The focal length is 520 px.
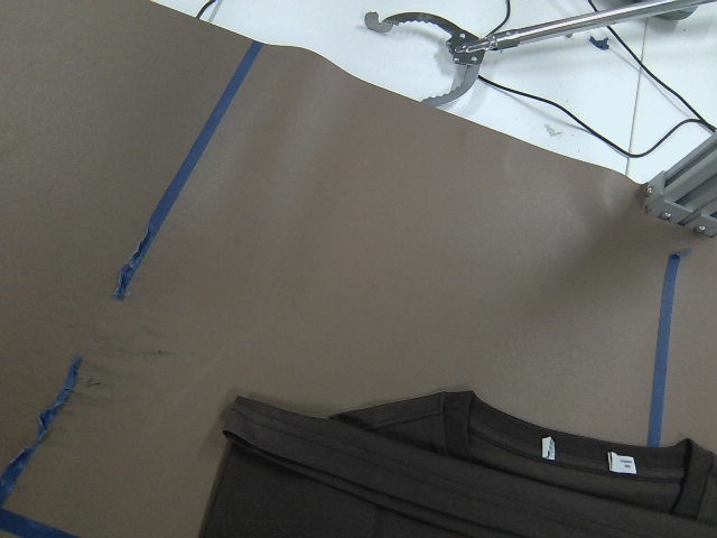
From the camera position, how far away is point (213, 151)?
0.41 m

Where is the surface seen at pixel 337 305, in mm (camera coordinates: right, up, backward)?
(-16, -24, -382)

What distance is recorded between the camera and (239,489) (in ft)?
1.07

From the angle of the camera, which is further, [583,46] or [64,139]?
[583,46]

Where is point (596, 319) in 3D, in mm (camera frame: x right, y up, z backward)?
(186, -38, -408)

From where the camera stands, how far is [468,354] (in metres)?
0.38

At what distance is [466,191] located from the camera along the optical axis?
0.43 meters

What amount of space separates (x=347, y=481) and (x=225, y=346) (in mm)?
121

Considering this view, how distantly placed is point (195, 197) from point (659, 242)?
384 millimetres

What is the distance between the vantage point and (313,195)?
0.41 m

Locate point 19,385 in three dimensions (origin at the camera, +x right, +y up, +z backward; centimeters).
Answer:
(-21.6, -7.2, -33.0)

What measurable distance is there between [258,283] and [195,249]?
5.2 centimetres

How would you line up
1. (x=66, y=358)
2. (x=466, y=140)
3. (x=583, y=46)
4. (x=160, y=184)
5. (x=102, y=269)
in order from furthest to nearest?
(x=583, y=46) → (x=466, y=140) → (x=160, y=184) → (x=102, y=269) → (x=66, y=358)

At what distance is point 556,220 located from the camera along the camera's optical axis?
1.437 ft

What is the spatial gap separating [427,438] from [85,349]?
236mm

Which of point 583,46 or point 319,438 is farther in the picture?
point 583,46

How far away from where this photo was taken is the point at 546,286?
0.41 metres

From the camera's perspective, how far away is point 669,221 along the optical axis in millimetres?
447

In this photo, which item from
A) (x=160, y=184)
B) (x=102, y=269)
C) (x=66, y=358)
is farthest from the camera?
(x=160, y=184)

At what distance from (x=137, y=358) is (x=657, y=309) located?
396 mm

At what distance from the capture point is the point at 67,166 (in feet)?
1.28

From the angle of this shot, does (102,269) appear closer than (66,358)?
No

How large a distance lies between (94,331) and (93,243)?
6.5cm
